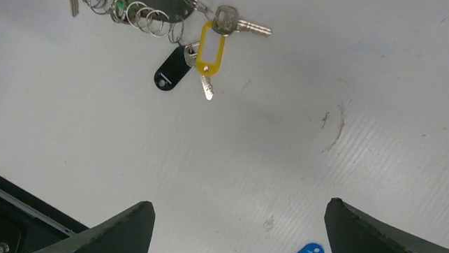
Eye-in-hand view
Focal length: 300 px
Input: Determine the physical width of the yellow key at (211, 49). [m] No need to be exact.
Output: 0.02 metres
Input: Figure out the length of the yellow key at (211, 49). [m] No need to be exact.
Output: 0.04 metres
Input: Now find how far the plain silver key at (227, 22) is from the yellow key at (211, 49). [m] No need to be exact.
Output: 0.03 metres
